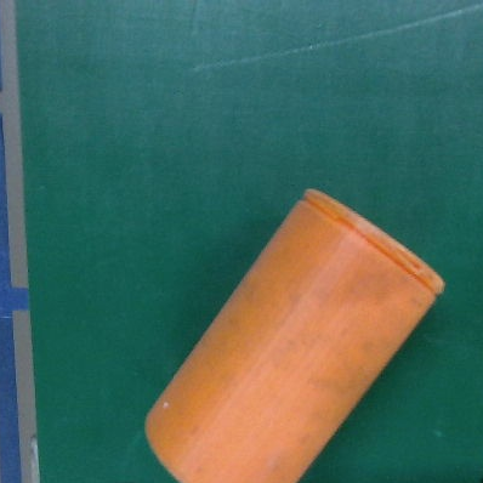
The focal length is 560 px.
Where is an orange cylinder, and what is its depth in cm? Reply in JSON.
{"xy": [331, 297], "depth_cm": 13.5}
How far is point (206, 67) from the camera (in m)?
0.16
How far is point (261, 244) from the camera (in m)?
0.17
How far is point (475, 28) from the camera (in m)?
0.16
